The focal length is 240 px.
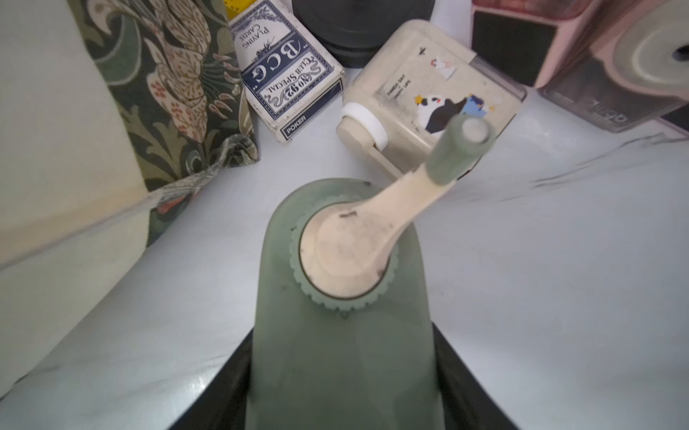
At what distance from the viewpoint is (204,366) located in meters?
0.150

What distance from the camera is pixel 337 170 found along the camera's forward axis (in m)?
0.168

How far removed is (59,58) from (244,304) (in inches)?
5.26

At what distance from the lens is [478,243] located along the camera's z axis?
5.98 inches

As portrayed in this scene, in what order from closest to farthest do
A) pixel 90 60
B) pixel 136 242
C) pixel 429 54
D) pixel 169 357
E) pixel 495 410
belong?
pixel 495 410
pixel 90 60
pixel 136 242
pixel 429 54
pixel 169 357

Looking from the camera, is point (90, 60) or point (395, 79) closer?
point (90, 60)

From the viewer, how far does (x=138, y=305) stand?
16.1 cm

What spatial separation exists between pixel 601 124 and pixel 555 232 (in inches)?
2.96

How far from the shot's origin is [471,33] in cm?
15.6

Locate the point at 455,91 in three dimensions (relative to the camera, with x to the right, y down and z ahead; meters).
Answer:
(0.063, -0.056, 0.127)

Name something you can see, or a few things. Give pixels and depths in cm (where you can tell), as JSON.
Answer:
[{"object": "cream sharpener", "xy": [429, 85], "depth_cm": 13.0}, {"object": "green sharpener", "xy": [341, 334]}]

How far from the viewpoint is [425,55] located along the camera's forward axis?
0.132 meters

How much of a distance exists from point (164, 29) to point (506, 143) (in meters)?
0.205

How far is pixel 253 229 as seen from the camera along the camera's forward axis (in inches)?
6.48

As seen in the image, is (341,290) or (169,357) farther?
(169,357)

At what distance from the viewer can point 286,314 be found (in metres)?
0.071

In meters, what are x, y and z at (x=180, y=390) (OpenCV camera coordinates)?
(-0.096, 0.107, 0.149)

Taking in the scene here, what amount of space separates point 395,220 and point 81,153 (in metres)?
0.110
